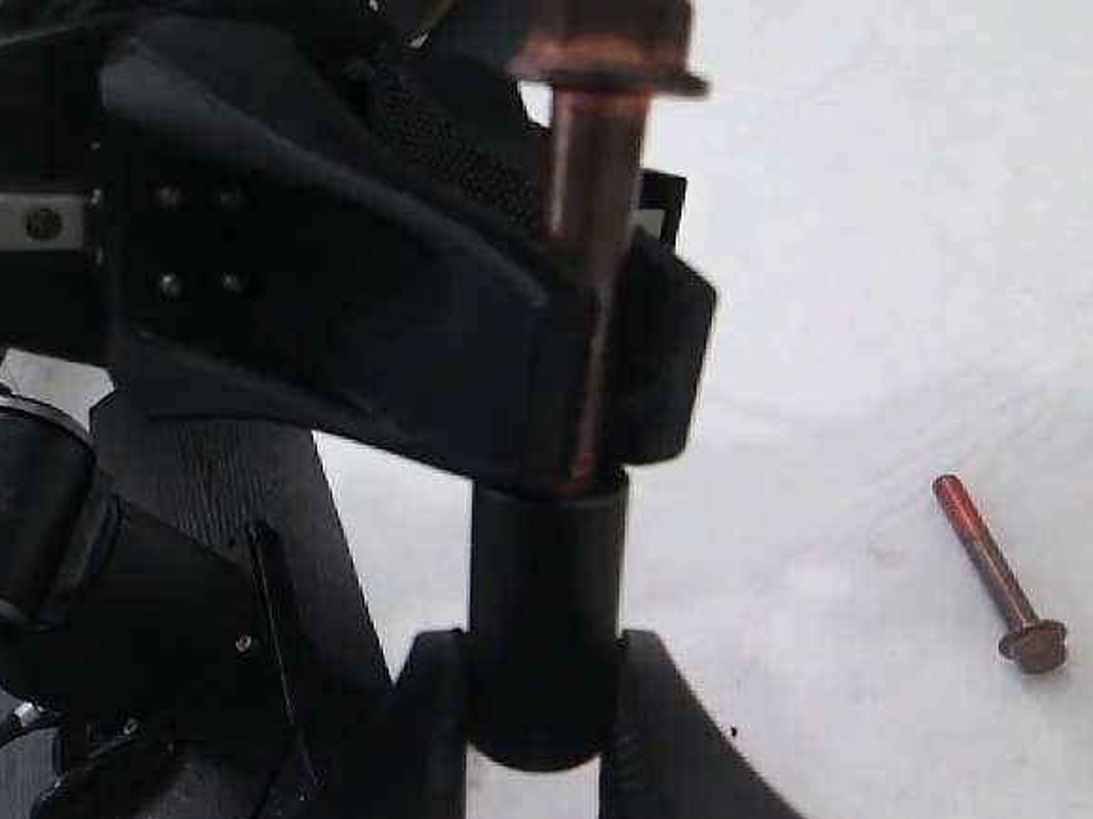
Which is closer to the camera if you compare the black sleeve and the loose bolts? black sleeve
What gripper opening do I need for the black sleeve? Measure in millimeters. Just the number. 17
